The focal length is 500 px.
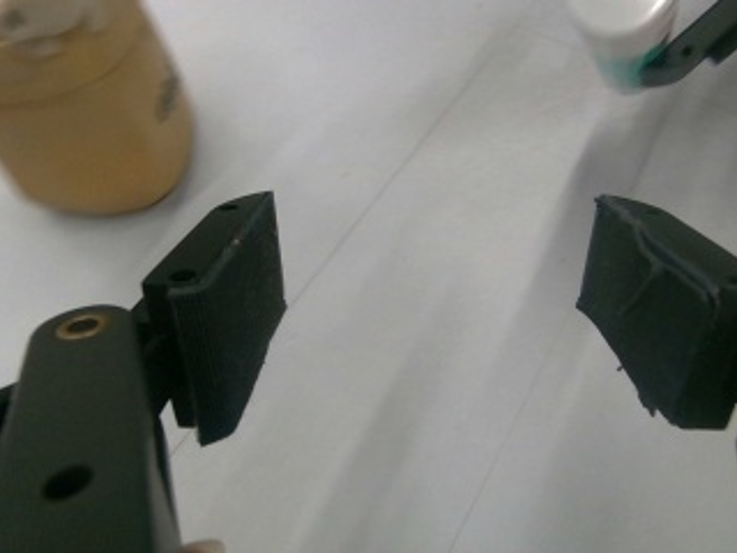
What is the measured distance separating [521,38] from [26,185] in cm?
24.0

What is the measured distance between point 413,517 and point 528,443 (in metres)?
0.045

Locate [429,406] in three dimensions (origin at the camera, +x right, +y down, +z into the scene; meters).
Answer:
(0.021, 0.045, 0.173)

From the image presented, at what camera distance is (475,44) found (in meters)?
0.260

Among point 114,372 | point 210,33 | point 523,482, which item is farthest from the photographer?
point 210,33

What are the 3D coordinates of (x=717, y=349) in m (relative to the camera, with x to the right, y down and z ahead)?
(0.054, 0.011, 0.074)

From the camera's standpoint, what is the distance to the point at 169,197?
219 millimetres

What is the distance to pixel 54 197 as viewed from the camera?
0.199 m

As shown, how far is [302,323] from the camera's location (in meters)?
0.189

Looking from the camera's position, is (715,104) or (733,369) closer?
(733,369)

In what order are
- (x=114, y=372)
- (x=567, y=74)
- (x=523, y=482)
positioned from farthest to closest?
(x=567, y=74)
(x=523, y=482)
(x=114, y=372)

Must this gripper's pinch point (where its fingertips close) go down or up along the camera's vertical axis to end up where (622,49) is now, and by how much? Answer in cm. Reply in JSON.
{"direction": "up", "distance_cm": 7.2}

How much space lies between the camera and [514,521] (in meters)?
0.154

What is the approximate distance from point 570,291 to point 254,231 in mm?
138

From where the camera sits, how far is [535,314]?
18.7 cm

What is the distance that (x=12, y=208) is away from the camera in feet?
0.721

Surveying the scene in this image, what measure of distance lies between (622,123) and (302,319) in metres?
0.177

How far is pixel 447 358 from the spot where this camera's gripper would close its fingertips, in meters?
0.083

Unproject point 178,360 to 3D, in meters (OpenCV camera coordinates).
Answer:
(-0.030, 0.013, 0.082)

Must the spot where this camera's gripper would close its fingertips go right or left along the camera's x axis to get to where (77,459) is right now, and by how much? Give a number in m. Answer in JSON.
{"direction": "left", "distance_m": 0.043}

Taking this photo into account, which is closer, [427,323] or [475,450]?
[475,450]

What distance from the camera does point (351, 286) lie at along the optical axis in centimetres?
19.6

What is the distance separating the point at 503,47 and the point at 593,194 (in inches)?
3.97

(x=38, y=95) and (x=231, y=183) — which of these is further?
(x=231, y=183)

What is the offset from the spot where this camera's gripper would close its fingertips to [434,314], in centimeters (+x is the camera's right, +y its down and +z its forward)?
(1.3, 1.9, 8.2)

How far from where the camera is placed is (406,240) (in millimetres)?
205

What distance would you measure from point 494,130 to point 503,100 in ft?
0.070
